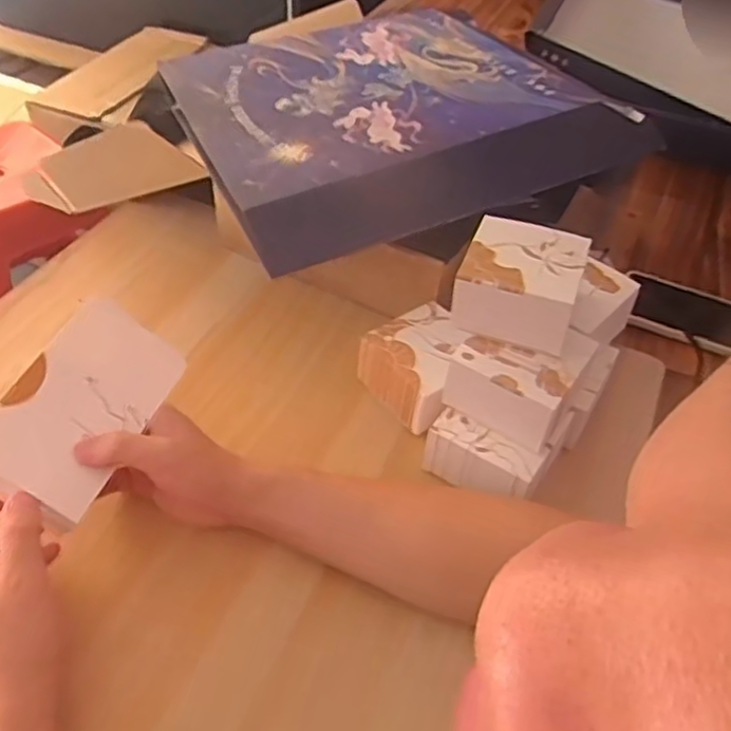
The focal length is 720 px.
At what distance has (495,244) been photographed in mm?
538

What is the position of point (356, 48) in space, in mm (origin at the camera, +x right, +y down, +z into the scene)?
(-10, -365, 828)

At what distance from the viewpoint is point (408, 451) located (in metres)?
0.600

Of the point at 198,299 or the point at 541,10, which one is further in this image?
the point at 541,10

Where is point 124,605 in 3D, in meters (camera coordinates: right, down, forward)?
(-0.171, 0.171, 0.511)

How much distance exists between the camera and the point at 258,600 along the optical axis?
506mm

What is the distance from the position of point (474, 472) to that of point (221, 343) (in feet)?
0.875

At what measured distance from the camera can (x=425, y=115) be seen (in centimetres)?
69.3

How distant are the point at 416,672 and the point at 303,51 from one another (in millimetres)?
678

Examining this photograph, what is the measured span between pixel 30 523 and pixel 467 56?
62.8 centimetres

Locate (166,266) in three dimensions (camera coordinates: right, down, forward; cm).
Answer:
(-20.4, -10.1, 73.8)

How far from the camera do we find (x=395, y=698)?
0.474 m

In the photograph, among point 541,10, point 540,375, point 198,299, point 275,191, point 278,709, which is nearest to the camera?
point 278,709

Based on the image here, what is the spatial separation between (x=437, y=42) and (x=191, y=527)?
1.973 feet

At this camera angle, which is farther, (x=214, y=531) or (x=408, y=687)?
(x=214, y=531)

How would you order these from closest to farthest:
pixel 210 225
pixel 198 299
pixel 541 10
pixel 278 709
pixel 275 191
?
pixel 278 709 → pixel 275 191 → pixel 198 299 → pixel 210 225 → pixel 541 10

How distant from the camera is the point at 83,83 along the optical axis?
1602 mm

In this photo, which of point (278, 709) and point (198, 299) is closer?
point (278, 709)

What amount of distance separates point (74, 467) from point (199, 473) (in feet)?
0.264

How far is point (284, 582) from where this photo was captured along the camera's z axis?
0.511 metres

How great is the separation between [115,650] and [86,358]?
201mm

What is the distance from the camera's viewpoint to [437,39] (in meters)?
0.822

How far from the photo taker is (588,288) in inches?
22.98
